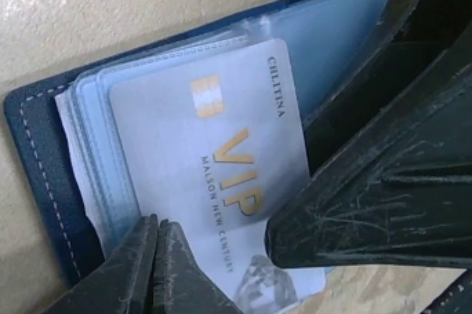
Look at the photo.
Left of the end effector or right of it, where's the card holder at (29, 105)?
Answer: left
